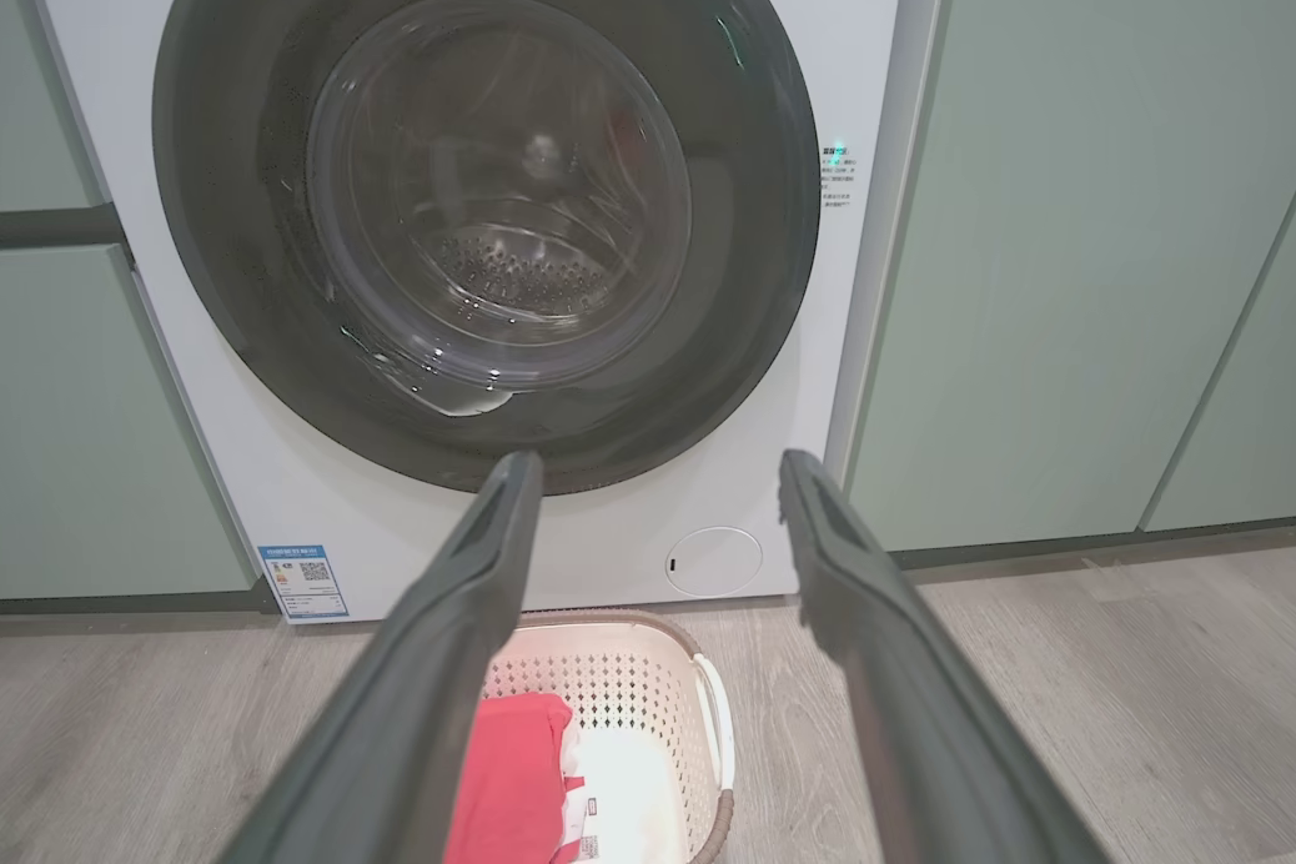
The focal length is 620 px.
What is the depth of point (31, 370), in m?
0.513
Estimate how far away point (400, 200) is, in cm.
50.4
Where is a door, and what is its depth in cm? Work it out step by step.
Pixel: (259, 216)
Edges: (171, 229), (817, 229)
Size in the image = 817 - 171 = 646 px
Real size ≈ 48.0 cm
Depth = focal length * real size / size in the image = 620 * 48.0 / 646 = 46.1 cm
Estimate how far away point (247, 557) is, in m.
0.654
